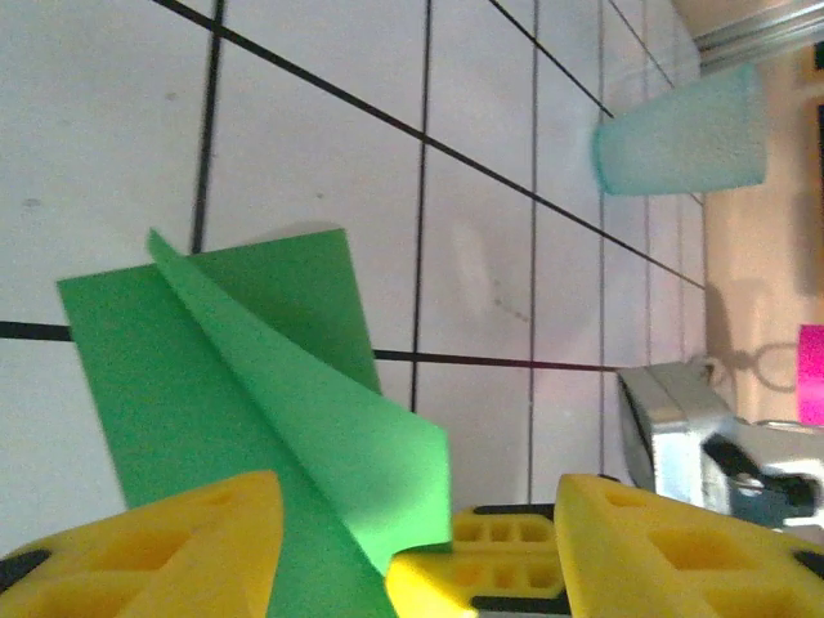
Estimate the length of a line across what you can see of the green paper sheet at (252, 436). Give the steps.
Actual span ≈ 9.3 cm
Opposite edges: (126, 496), (375, 378)
Apparent span = √((375 − 126)² + (496 − 378)²) = 276 px
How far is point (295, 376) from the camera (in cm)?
15.8
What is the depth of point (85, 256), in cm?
13.2
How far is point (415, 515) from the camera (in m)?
0.172
